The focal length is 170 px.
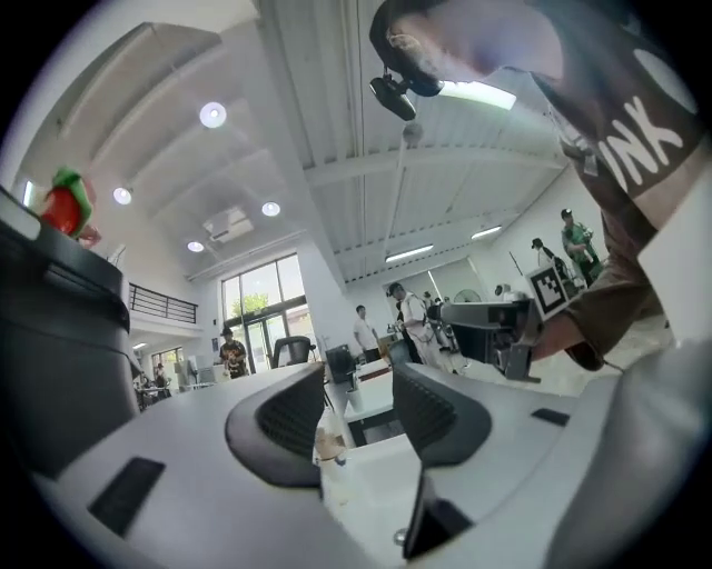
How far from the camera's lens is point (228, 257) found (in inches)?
200.68

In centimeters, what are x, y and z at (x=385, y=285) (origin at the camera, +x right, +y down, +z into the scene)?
(81.5, 0.9, 501.9)

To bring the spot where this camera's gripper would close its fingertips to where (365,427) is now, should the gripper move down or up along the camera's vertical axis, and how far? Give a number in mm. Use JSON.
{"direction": "down", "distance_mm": 718}

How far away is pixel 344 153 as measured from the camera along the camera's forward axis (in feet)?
4.922

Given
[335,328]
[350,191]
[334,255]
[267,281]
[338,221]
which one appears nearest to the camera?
[350,191]

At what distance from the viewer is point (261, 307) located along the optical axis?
5240mm

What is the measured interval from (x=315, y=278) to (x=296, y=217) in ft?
6.883

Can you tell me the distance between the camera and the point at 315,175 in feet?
5.038

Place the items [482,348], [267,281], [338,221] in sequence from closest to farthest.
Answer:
1. [482,348]
2. [338,221]
3. [267,281]

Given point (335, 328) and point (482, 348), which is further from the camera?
point (335, 328)

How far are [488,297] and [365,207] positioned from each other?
16.411 feet

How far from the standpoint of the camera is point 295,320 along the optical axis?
16.334ft

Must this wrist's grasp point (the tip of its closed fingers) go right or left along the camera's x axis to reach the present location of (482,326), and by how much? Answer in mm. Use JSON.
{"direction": "right", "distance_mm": 148}

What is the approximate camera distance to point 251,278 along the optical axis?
566.0cm

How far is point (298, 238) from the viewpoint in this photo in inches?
218.39

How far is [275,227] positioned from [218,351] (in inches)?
187.96

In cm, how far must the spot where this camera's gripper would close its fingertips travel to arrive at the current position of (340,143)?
195.1

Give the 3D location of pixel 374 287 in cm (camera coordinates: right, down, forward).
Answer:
(48.0, 7.6, 504.2)

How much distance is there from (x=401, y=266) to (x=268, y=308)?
4564 millimetres

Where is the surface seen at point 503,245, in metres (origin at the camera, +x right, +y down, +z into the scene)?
(5.043, -1.388, 4.712)

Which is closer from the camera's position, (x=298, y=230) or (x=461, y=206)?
(x=461, y=206)

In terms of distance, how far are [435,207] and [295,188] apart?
256.8cm

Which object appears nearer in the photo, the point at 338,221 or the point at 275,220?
the point at 338,221

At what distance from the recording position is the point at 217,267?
512.3cm

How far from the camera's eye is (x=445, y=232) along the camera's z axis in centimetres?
376.0

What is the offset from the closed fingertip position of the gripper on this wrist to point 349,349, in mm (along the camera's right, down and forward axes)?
(-244, 1734, 4337)

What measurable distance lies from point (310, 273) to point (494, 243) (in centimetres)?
657.4
